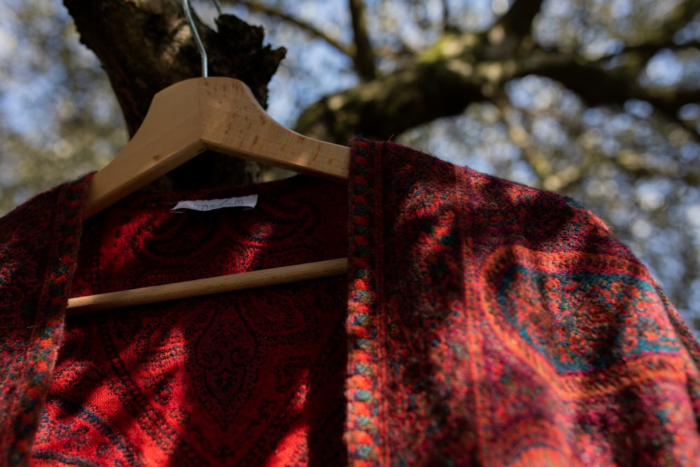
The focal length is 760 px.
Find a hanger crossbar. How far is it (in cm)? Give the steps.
Pixel: (207, 287)
Endpoints: (68, 308), (346, 266)
Size in pixels = sqrt((346 - 68)**2 + (308 - 266)**2) = 281 px
Physical size ~ 20.4 cm
Depth = focal length * physical size / size in pixels = 760 * 20.4 / 281 = 55.2 cm
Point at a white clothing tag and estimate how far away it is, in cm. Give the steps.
Pixel: (217, 204)
Endpoints: (171, 209), (257, 200)
Size in pixels = sqrt((257 - 171)**2 + (209 - 200)**2) = 86 px
Physical size ~ 6.8 cm
Depth = focal length * physical size / size in pixels = 760 * 6.8 / 86 = 60.1 cm
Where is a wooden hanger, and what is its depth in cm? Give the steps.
Pixel: (189, 138)
Endpoints: (69, 300), (277, 123)
Size in pixels = sqrt((277 - 69)**2 + (300 - 123)**2) = 273 px
Physical size ~ 20.3 cm
Depth = focal length * physical size / size in pixels = 760 * 20.3 / 273 = 56.5 cm
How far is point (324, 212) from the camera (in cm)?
58.1
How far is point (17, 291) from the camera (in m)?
0.548
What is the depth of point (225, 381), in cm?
54.3
